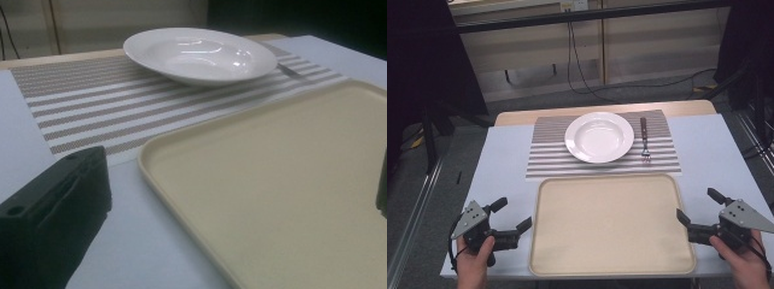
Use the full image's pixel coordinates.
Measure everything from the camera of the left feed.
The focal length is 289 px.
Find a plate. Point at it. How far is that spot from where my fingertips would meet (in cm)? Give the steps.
Where the fingertips would meet: at (239, 158), depth ≈ 11.4 cm
Plate: at (199, 55), depth ≈ 46.2 cm
Forward = object depth − fingertip depth = 46.2 − 11.4 = 34.8 cm
Right of the fingertips ≈ -3.4 cm
Down from the fingertips ≈ -14.3 cm
Distance = √(forward² + right² + down²) = √(34.8² + (-3.4)² + (-14.3)²) = 37.8 cm
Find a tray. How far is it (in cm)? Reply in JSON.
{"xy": [303, 179], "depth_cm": 24.8}
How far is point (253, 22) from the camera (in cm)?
129.3
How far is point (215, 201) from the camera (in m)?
0.21
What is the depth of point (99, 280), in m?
0.16
